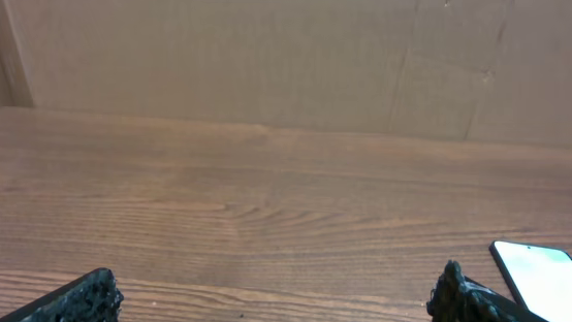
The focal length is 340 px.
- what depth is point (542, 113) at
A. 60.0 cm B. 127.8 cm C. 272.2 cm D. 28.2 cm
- A.
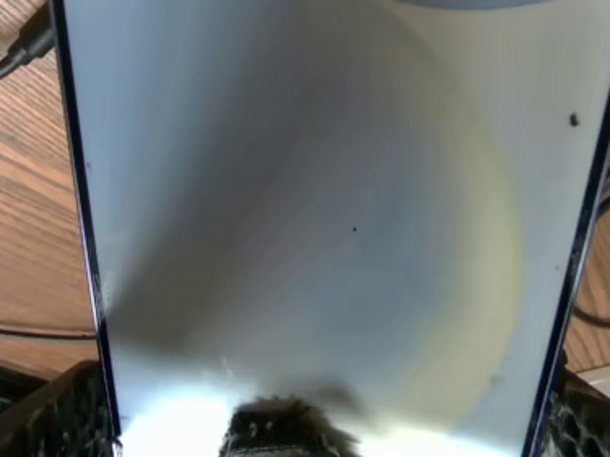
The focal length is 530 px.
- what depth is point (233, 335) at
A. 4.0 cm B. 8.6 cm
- B.
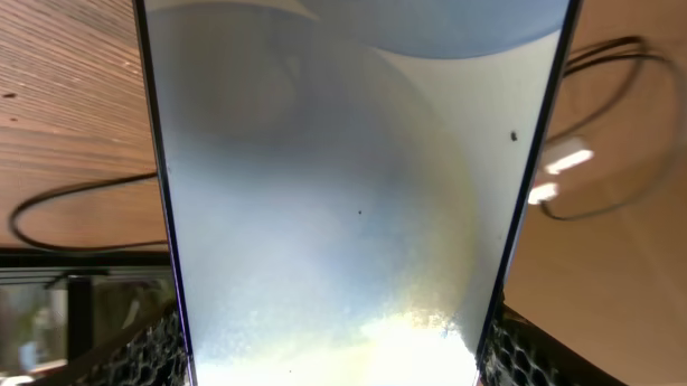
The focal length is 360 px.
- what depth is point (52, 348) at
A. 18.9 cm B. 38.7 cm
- B.
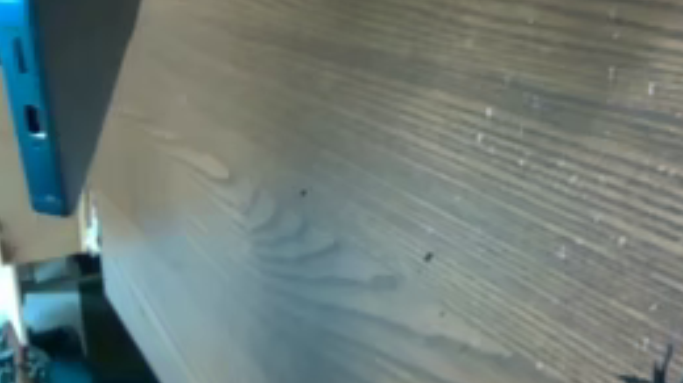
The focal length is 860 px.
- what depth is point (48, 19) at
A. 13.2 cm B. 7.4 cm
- A.
